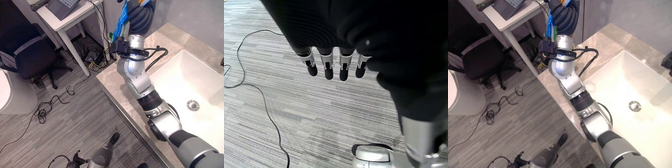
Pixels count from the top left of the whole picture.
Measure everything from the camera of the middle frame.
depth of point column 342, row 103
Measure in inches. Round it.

26 in

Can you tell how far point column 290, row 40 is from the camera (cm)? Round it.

8 cm

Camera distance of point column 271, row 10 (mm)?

62 mm

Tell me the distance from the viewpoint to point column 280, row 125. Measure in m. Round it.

0.67 m

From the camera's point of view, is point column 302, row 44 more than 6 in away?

no

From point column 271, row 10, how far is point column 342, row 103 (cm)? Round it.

62 cm

